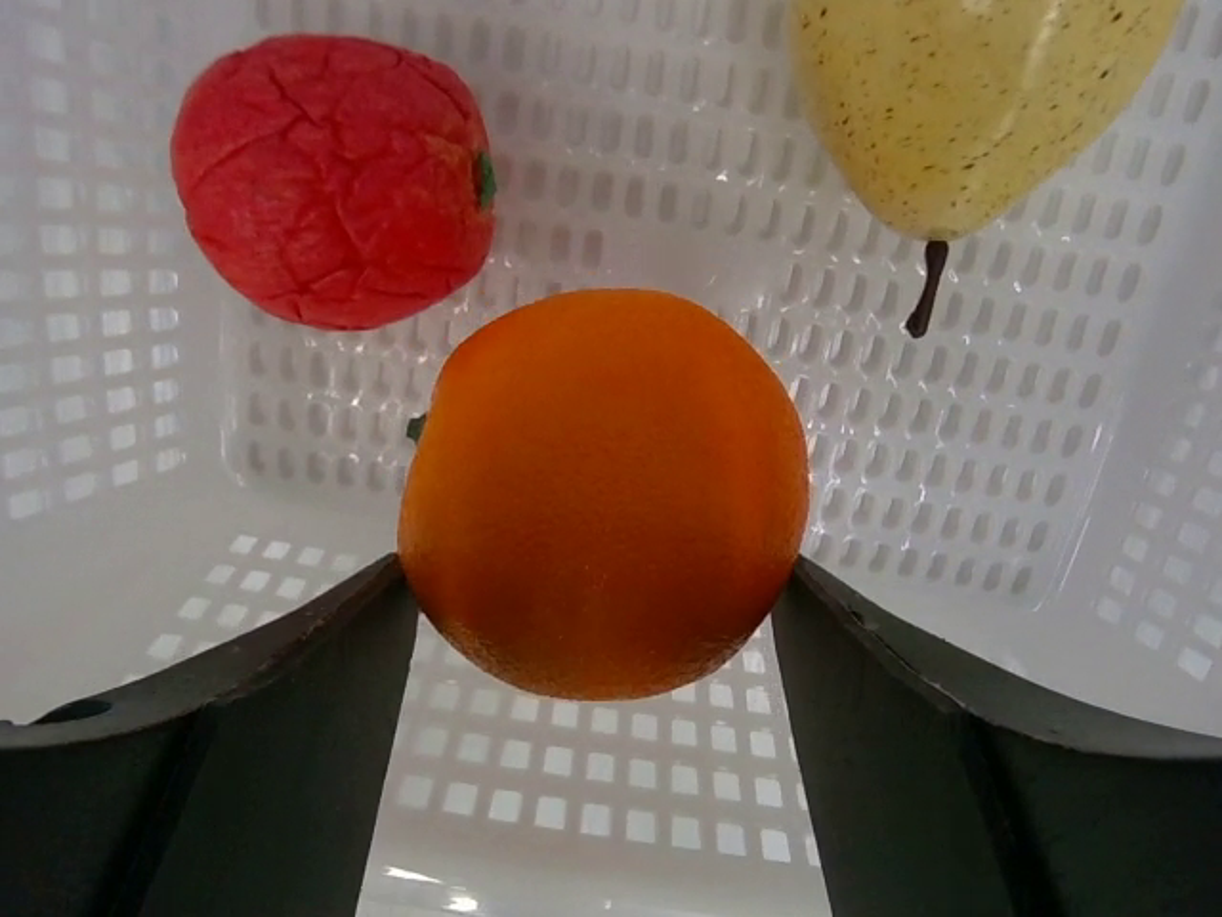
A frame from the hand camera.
Wider than 3 centimetres? I mean the red fruit located at (x=329, y=157). (Y/N)
Answer: Y.
Depth estimate for the white perforated tray, please.
Answer: 23.4 centimetres.
Who's farther from the camera here, the red fruit located at (x=329, y=157) or the orange fruit located at (x=608, y=491)?
Answer: The red fruit.
